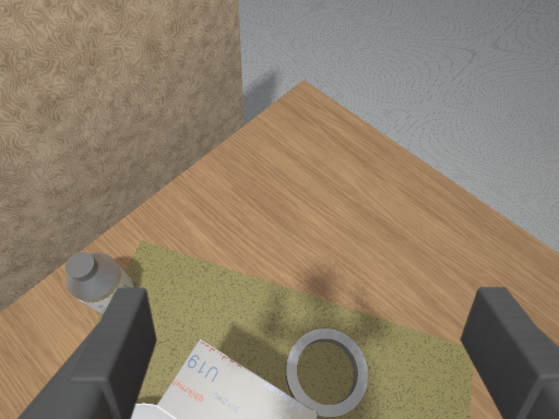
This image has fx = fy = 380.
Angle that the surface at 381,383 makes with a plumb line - 90°
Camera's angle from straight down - 29°
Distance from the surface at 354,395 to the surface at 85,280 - 13 inches
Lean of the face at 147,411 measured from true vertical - 38°
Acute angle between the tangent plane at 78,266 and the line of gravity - 90°
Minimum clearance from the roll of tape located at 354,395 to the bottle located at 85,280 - 9 inches
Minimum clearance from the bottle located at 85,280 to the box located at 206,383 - 6 inches
